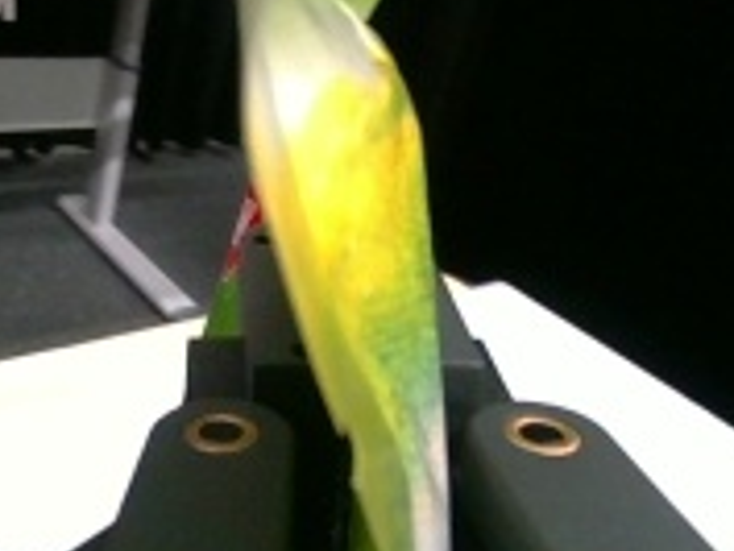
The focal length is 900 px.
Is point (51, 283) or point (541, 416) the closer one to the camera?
point (541, 416)

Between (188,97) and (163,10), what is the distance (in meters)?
0.265

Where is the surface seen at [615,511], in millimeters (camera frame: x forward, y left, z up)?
(66, -17, -16)

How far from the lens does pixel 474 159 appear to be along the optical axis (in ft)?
5.414

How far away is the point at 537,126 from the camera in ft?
5.098

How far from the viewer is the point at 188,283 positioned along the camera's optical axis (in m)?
1.816

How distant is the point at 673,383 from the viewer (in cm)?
145.0

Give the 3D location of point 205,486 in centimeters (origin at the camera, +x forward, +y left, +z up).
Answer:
(6.6, 1.2, -1.6)

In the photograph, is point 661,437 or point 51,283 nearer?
point 661,437

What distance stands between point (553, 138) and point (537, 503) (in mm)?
1520

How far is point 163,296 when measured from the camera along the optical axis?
1716 millimetres

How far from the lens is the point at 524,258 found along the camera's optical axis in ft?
5.287

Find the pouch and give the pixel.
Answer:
(362,254)

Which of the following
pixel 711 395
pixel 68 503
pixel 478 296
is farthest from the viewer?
pixel 711 395

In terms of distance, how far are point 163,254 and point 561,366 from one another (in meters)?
1.445

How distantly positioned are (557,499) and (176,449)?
1.13 inches

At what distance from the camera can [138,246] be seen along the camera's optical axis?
188.9 centimetres

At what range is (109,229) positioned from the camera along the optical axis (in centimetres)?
186.3
